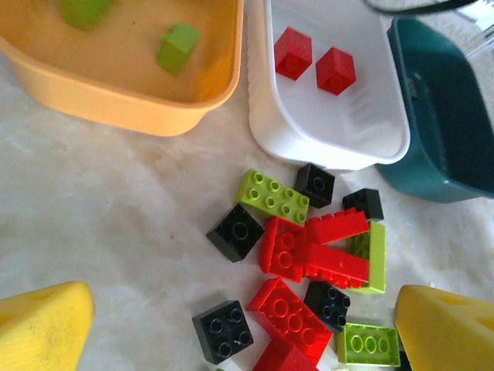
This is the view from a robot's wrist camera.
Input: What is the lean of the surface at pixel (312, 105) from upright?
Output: 89°
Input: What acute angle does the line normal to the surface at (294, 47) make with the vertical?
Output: 4°
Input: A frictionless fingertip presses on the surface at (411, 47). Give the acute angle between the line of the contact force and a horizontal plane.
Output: 7°
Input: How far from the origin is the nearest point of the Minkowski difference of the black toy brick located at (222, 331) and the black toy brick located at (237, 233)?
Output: 28 millimetres
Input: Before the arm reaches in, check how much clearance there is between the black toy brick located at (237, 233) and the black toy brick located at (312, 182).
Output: 59 millimetres
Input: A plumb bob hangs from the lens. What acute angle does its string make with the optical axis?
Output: 34°
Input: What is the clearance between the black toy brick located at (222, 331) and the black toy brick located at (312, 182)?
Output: 113 millimetres
